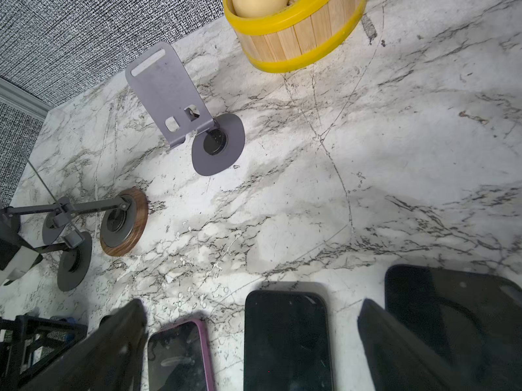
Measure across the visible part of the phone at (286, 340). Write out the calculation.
Physical size ~ 7.1 cm
Edge pixels: (244, 340), (328, 340)
Apparent size = 328 - 244 = 84 px
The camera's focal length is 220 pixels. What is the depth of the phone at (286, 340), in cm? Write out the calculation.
Depth = focal length * physical size / apparent size = 220 * 7.1 / 84 = 18.6 cm
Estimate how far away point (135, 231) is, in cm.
30.1
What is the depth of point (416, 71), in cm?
20.6
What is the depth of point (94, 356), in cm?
6.7
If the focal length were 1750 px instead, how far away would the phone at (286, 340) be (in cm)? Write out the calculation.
Depth = focal length * physical size / apparent size = 1750 * 7.1 / 84 = 147.9 cm
